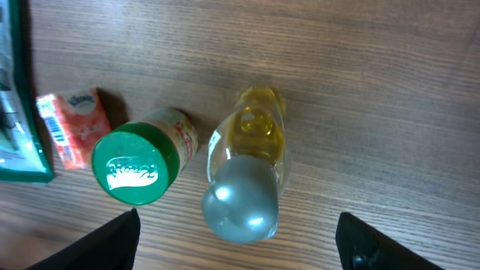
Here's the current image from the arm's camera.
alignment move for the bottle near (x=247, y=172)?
Right by 4 millimeters, then up by 16 millimeters

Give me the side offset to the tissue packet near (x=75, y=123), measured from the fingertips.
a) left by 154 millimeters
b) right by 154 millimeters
a)

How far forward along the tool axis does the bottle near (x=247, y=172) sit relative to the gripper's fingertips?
11 millimeters

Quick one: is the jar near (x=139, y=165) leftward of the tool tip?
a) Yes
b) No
a)

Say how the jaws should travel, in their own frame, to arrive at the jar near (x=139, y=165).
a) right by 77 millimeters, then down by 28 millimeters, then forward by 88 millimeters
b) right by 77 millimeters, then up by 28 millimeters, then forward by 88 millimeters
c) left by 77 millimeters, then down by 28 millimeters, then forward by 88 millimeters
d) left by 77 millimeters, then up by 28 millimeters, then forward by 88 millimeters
c)

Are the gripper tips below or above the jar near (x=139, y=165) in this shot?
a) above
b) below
b)

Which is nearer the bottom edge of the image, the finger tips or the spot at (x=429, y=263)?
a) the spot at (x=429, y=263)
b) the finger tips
a)

